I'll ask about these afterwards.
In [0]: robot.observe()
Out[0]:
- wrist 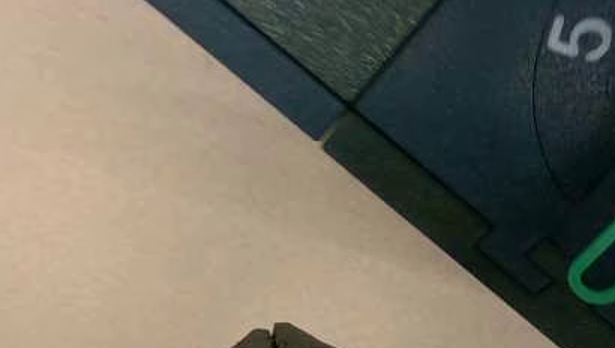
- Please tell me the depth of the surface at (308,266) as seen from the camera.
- 0.245 m
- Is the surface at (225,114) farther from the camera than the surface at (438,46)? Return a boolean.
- true
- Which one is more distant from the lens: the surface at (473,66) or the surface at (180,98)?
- the surface at (180,98)
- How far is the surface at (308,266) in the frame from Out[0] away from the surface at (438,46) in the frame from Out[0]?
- 0.135 m
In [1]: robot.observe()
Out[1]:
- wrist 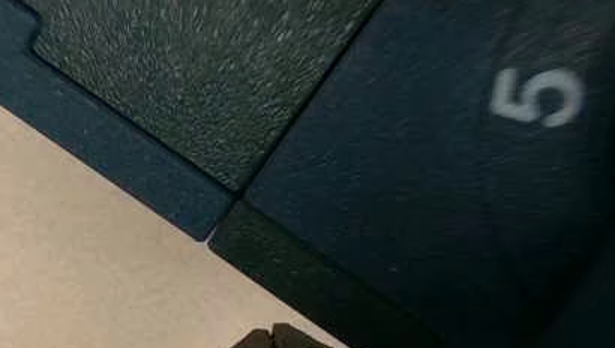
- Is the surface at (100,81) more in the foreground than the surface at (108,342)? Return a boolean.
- true
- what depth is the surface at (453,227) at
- 0.092 m
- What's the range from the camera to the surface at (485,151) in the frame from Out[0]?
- 0.130 m
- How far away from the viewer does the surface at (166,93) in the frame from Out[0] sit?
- 0.237 m
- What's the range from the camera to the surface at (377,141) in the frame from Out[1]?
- 0.090 m
